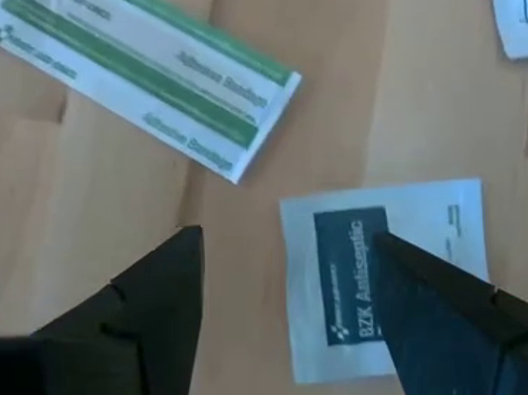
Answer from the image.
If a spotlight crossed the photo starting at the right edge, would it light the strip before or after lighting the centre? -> After.
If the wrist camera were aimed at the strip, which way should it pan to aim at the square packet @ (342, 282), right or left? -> Right.
